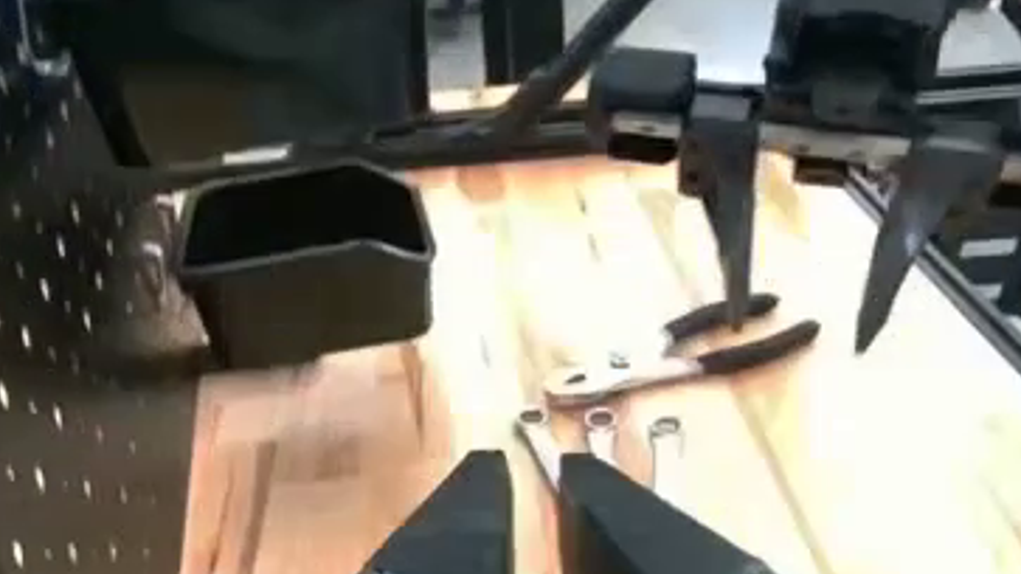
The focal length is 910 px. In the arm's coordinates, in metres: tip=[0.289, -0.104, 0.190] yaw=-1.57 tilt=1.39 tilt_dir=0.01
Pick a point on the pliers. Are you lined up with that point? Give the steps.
Pliers: pixel (758, 353)
Spot straight below the gripper: below the picture
Offset right in the picture ≈ 0.123 m
Offset up in the picture ≈ 0.297 m
Picture right, in the arm's axes = (cos(yaw), sin(yaw)) = (cos(-1.57), sin(-1.57)) = (0.001, -1.000)
Picture up, in the arm's axes = (-sin(yaw), cos(yaw)) = (1.000, 0.001)
Move = offset right * picture right + offset up * picture up = 0.123 * (0.001, -1.000) + 0.297 * (1.000, 0.001) = (0.297, -0.123) m
Goal = tip + move = (0.289, -0.104) + (0.297, -0.123) = (0.586, -0.227) m
Distance to move = sqrt(0.297^2 + (-0.123)^2) = 0.321 m
Lined up (within 0.02 m)? 0.321 >= 0.02, so no
